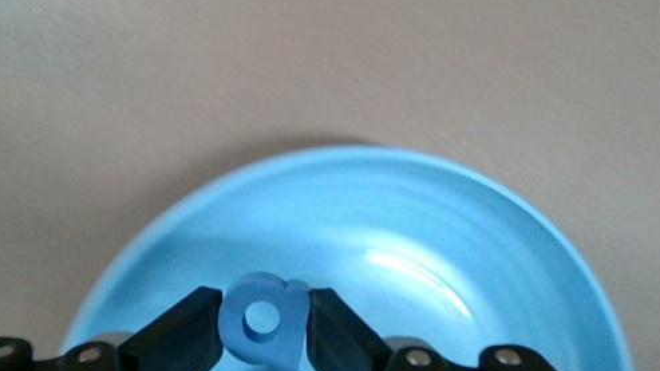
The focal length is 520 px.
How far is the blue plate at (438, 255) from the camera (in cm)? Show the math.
True span ≈ 16.2 cm
Edges: (141, 234), (612, 311)
Span in pixels = sqrt((612 - 141)^2 + (311 - 234)^2) = 477 px
Depth = focal length * true span / span in pixels = 520 * 16.2 / 477 = 17.7 cm
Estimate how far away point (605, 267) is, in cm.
20.6
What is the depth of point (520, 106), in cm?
20.1
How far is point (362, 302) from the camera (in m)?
0.188
